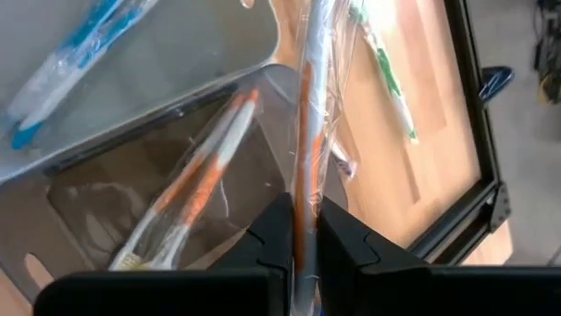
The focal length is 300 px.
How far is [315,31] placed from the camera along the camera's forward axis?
0.095 metres

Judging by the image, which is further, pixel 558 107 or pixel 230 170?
pixel 558 107

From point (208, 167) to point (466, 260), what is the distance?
0.422 metres

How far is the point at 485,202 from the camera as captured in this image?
459 millimetres

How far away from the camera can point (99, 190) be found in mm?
228

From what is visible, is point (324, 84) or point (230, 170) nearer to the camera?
point (324, 84)

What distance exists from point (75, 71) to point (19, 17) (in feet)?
0.197

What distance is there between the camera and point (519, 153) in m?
2.234

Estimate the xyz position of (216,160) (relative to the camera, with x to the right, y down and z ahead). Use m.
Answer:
(-0.052, 0.002, 0.244)

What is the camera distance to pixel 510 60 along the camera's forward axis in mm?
2080

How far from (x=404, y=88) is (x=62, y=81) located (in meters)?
0.350

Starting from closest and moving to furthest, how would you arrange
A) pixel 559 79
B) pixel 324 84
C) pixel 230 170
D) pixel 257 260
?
pixel 257 260, pixel 324 84, pixel 230 170, pixel 559 79

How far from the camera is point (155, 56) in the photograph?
235 mm

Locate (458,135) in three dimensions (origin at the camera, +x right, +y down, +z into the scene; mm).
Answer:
(259, -32, 439)

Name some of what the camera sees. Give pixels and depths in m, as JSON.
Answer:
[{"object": "orange toothbrush", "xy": [309, 132], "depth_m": 0.094}, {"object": "dark tray", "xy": [93, 215], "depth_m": 0.227}]

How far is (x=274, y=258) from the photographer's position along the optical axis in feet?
0.207

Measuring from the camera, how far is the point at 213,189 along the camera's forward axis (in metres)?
0.260

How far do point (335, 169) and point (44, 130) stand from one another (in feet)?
0.846
